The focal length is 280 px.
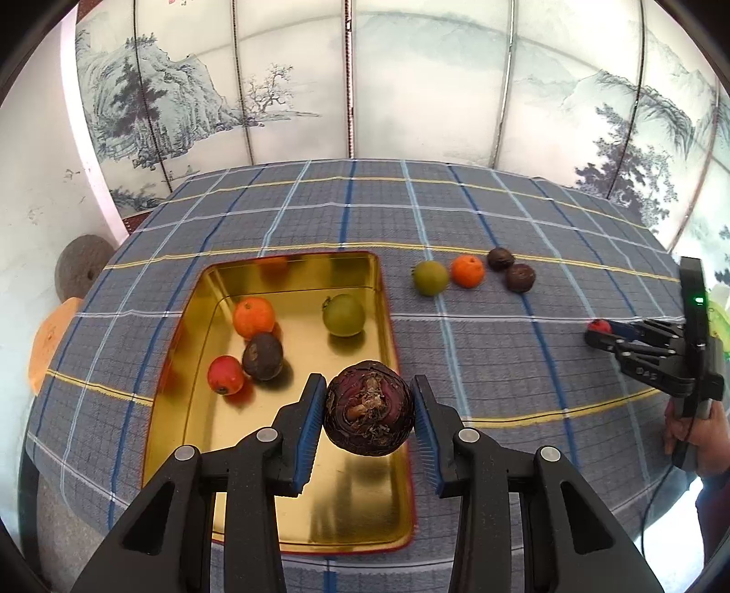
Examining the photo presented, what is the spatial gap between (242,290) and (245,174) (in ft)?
1.34

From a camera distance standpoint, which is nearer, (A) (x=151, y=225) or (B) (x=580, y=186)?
(A) (x=151, y=225)

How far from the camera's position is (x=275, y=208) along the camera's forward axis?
16.25 inches

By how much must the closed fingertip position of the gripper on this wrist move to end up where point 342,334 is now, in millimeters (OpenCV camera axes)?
(-19, -13, 107)

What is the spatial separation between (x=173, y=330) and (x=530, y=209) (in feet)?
1.90

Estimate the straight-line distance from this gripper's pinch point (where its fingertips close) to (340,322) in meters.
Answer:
0.11

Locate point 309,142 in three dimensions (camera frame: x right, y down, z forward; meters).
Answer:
(-0.202, -0.591, 0.858)

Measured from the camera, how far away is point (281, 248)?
13.33 inches

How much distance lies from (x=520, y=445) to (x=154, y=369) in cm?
34.5

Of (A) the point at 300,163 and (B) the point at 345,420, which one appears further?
(A) the point at 300,163

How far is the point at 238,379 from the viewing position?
20.0cm

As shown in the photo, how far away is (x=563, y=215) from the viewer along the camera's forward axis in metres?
0.43

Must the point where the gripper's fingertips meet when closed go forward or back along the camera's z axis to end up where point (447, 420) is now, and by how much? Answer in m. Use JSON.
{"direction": "back", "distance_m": 0.047}

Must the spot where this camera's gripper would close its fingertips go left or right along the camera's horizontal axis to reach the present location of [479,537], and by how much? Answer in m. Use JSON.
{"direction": "right", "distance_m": 0.023}

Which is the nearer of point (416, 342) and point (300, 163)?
point (416, 342)

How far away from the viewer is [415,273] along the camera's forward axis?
27.1 cm

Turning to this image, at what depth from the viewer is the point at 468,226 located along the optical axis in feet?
1.23

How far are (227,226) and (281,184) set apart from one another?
15.2 cm

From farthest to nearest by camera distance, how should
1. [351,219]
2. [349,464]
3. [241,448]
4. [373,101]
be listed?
1. [373,101]
2. [351,219]
3. [349,464]
4. [241,448]

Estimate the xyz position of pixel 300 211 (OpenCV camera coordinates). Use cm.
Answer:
(-9.9, -14.8, 40.2)

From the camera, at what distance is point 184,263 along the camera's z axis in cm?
33.0

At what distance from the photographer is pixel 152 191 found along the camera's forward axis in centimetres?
105.0

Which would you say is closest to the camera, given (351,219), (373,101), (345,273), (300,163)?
(345,273)

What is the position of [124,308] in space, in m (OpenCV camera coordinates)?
(-0.328, -0.001, 0.276)

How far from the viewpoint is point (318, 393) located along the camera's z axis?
102mm

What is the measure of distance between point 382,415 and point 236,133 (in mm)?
1238

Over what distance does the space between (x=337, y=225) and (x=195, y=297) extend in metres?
0.22
